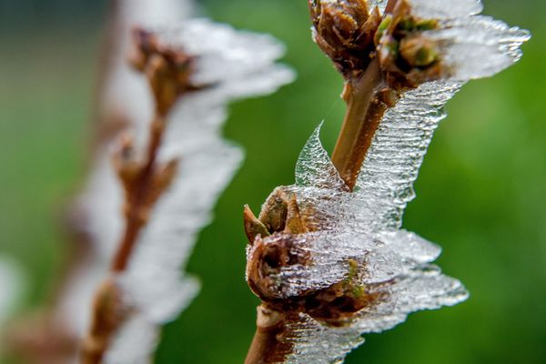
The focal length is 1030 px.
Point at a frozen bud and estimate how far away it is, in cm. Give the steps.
Location: (162, 68)
Edge pixels: (139, 28), (178, 96)
Size in the image = √((178 − 139)² + (96 − 28)²) = 78 px
Real size ≈ 1.2 cm
Depth = focal length × real size / size in the image = 1030 × 1.2 / 78 = 15.8 cm
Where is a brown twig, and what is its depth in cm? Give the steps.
Location: (138, 198)
Edge pixels: (118, 271), (162, 116)
Size in the image = √((162 − 118)² + (271 − 116)²) = 161 px
Real size ≈ 2.6 cm
Depth = focal length × real size / size in the image = 1030 × 2.6 / 161 = 16.6 cm
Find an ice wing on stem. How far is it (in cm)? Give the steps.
Location: (401, 150)
Edge pixels: (374, 223), (432, 83)
Size in the image = √((432 − 374)² + (223 − 83)²) = 152 px
Real size ≈ 1.9 cm
Depth = focal length × real size / size in the image = 1030 × 1.9 / 152 = 12.9 cm
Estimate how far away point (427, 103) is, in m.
0.13
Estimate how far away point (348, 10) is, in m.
0.12
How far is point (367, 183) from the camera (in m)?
0.13
